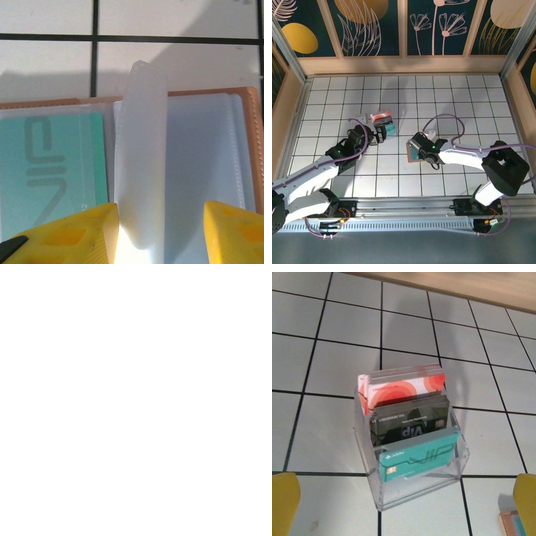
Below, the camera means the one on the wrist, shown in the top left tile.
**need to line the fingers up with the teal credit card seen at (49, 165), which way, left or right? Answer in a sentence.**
With respect to the fingers, the teal credit card seen at (49, 165) is located on the left.

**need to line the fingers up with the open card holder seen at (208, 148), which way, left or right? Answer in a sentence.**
With respect to the fingers, the open card holder seen at (208, 148) is located on the right.

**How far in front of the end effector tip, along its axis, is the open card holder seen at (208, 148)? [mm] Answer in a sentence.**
Along where the gripper points, the separation between its tips and the open card holder seen at (208, 148) is 33 millimetres.

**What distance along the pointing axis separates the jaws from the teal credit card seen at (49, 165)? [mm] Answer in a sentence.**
In the gripper's forward direction, the gap from the tips to the teal credit card seen at (49, 165) measures 25 millimetres.

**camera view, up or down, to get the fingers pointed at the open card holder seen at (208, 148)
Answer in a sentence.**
In this camera frame, the fingers aim at the open card holder seen at (208, 148) once they move up.

